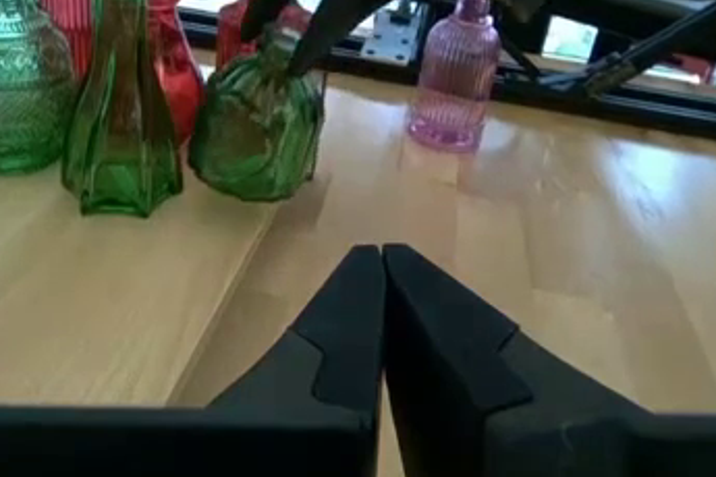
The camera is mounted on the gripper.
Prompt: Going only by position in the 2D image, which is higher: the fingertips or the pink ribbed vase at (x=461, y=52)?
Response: the pink ribbed vase at (x=461, y=52)

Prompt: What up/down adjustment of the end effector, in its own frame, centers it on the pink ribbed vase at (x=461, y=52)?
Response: down 0.050m

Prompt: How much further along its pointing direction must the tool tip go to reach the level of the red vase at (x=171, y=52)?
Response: 0.305m

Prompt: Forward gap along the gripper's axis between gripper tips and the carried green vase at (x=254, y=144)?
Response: 0.229m

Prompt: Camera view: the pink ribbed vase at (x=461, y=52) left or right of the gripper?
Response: right

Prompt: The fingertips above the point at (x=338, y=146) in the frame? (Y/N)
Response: N

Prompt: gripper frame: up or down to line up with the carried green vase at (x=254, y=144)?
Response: down

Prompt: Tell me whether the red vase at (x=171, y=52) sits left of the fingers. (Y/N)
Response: Y

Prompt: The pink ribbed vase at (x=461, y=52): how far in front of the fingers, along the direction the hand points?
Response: 0.428m

